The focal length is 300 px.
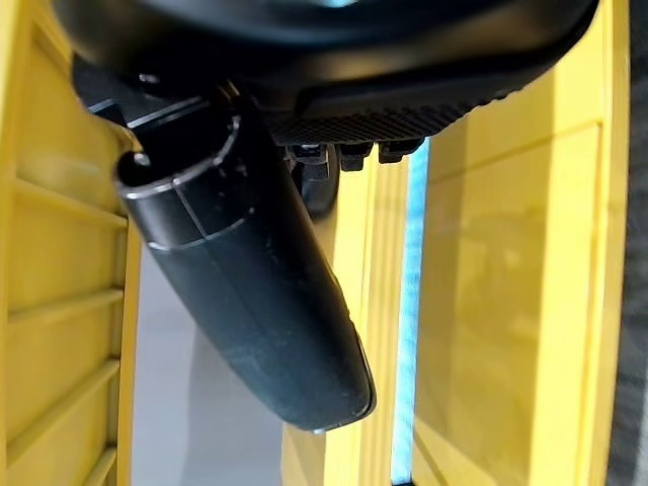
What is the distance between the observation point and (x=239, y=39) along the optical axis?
0.149ft

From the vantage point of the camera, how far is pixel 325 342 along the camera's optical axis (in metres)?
0.077

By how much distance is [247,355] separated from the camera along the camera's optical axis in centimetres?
7.2

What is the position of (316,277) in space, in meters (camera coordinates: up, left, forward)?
(-0.006, 0.001, 0.072)

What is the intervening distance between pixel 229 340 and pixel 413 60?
0.066 m

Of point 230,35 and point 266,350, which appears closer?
point 230,35

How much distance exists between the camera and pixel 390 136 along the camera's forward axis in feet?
0.262

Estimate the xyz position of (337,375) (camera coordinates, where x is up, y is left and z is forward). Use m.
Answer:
(-0.034, -0.004, 0.083)

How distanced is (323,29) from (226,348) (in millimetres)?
66

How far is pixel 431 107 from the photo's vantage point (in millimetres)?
63

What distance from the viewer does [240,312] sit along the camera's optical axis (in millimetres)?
67

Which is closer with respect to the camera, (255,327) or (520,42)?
(520,42)

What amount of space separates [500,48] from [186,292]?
7.2cm

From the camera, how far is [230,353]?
0.072m

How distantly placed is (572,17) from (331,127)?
46 millimetres

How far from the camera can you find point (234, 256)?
6.0 centimetres

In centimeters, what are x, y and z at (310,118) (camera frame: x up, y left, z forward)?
(2.9, 0.3, 6.7)

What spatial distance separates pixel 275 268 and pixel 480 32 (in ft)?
0.173

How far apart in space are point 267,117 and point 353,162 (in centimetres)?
6.4

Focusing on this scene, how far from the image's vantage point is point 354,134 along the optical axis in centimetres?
7.8
